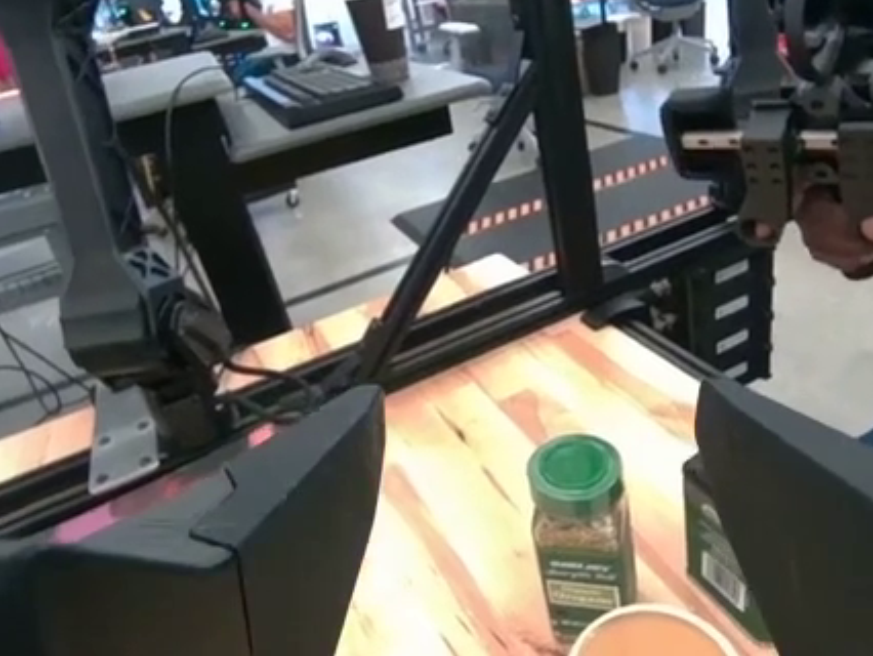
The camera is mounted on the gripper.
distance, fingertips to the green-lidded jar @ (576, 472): 20.8cm
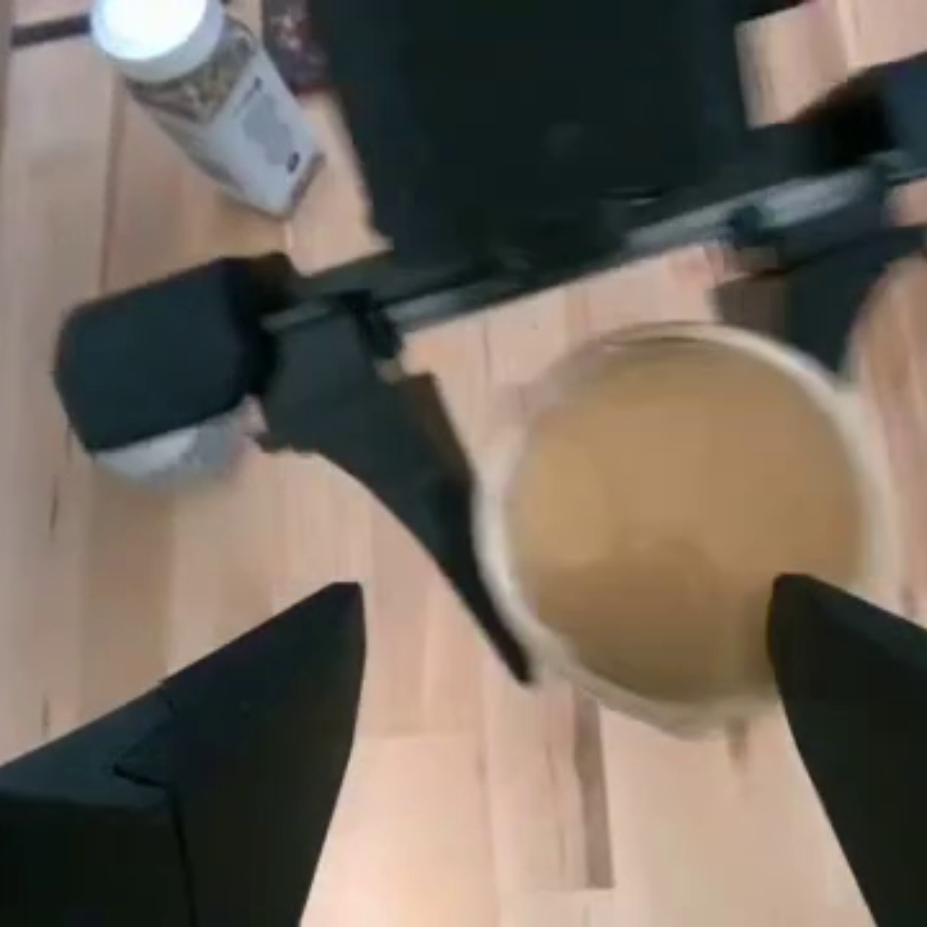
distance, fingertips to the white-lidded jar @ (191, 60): 27.7cm
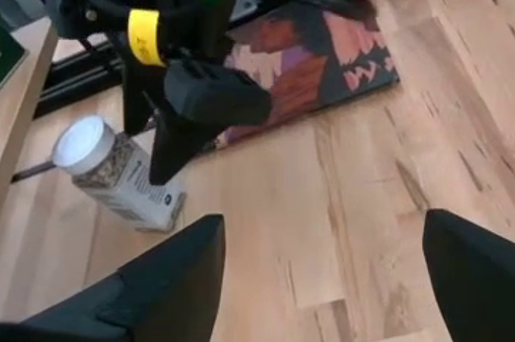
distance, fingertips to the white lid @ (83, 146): 25.8cm
